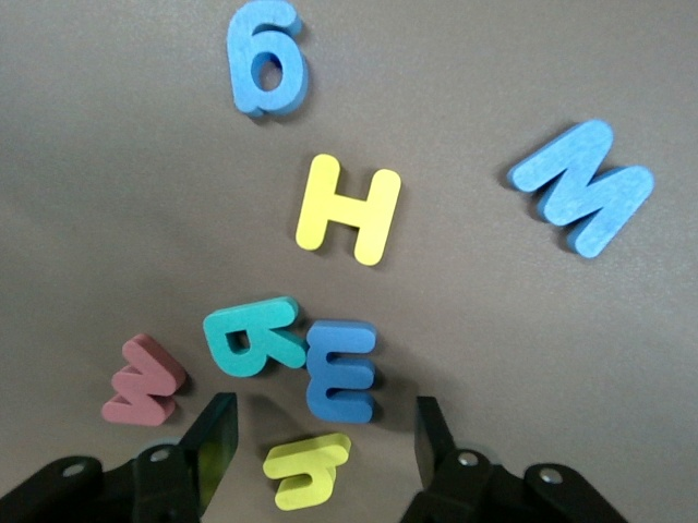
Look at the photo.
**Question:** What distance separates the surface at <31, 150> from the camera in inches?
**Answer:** 6.0

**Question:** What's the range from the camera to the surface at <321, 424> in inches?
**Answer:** 6.4

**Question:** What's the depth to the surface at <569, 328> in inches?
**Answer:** 5.8

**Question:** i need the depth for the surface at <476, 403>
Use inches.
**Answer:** 6.1

